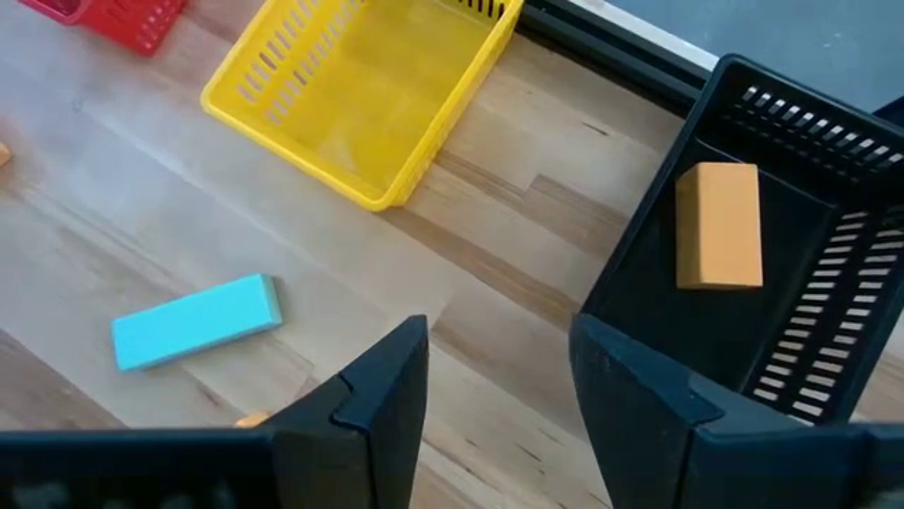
Q: For the next grasp on the orange block at pixel (718, 224), shift left or shift right?
A: Right.
Q: What distance along the pointing axis separates the jaws from the orange block at pixel (718, 224) (centimeters)? No need to be exact.
A: Around 12 centimetres.
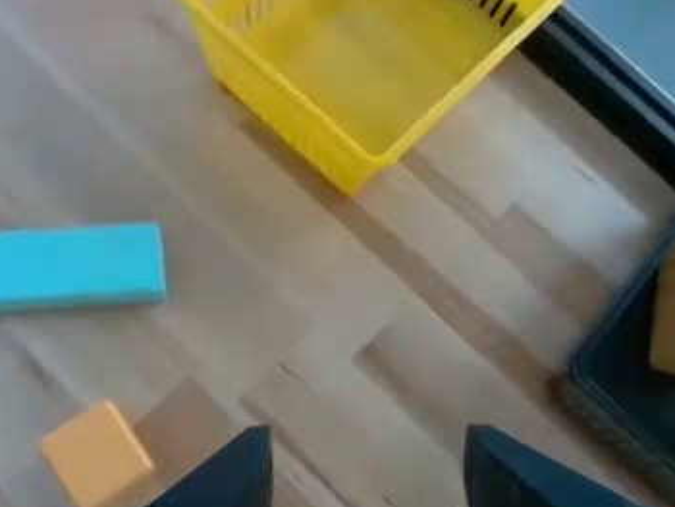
Q: For the next grasp on the teal block at pixel (45, 266), shift left or shift right?
A: Left.
Q: What distance along the pointing axis separates the jaws from the teal block at pixel (45, 266) (centimeters)? No need to be exact.
A: Around 14 centimetres.
